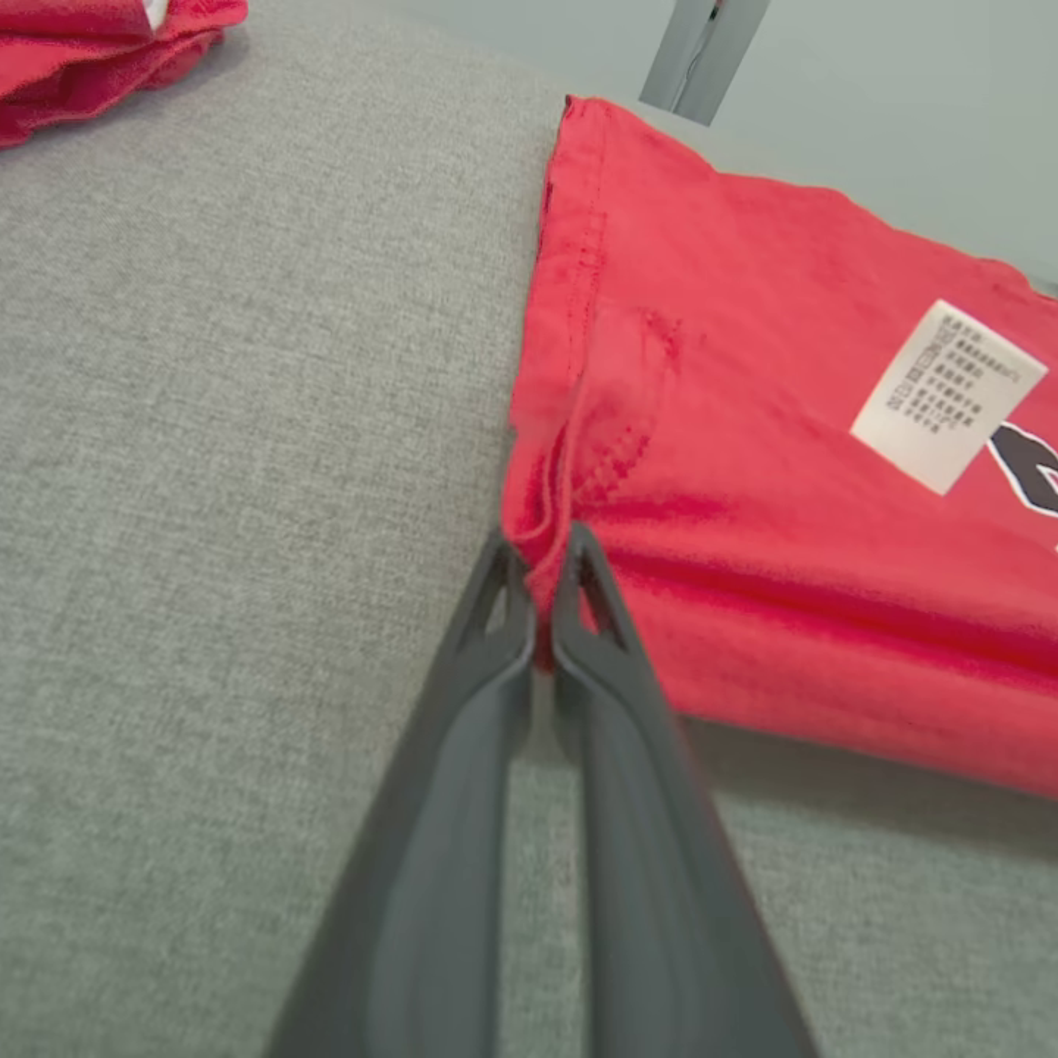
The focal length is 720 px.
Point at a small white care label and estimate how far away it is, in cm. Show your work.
Location: (960, 379)
Edges: (897, 465), (993, 333)
Size in pixels = √((993 - 897)² + (465 - 333)²) = 163 px
Physical size ≈ 3.4 cm
Distance = focal length × physical size / size in pixels = 720 × 3.4 / 163 = 15.0 cm
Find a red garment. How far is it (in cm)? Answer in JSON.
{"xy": [880, 619], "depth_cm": 12.9}
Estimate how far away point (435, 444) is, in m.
0.16
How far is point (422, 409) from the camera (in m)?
0.16
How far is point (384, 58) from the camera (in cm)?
28.1
